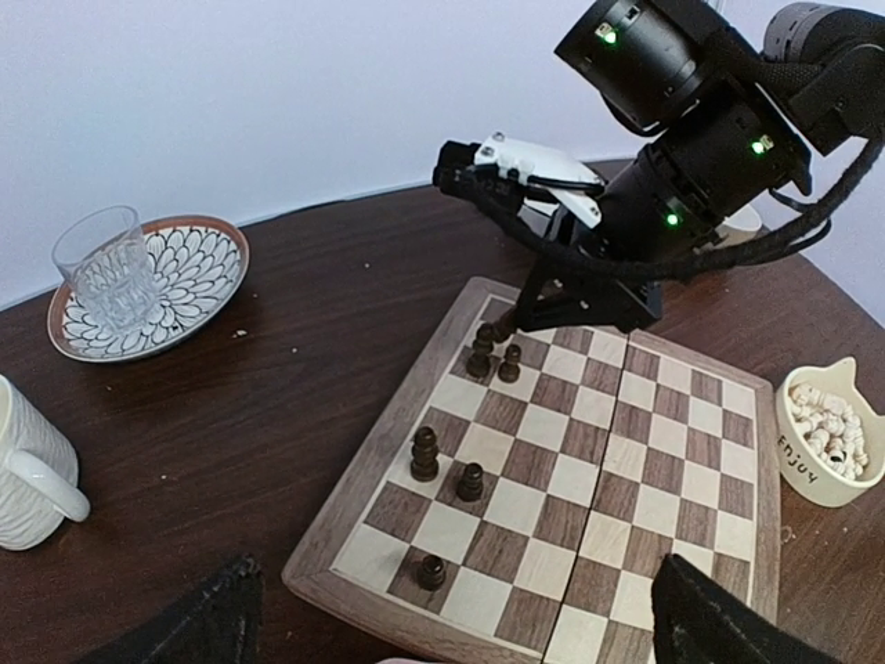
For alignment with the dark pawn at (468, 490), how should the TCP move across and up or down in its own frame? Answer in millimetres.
Right: 4 mm and down: 92 mm
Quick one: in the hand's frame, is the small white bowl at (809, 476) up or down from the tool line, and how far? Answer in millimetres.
Down: 123 mm
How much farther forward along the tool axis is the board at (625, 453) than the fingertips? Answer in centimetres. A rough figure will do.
17 cm
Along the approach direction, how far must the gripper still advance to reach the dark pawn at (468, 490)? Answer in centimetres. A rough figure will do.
13 cm
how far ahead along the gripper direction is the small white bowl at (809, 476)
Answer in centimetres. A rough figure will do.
15 cm
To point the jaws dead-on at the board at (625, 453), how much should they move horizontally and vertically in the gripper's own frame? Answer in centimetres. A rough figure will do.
Right: 11 cm and down: 10 cm
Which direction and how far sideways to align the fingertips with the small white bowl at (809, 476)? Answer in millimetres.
Right: 274 mm
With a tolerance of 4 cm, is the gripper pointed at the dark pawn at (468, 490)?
No
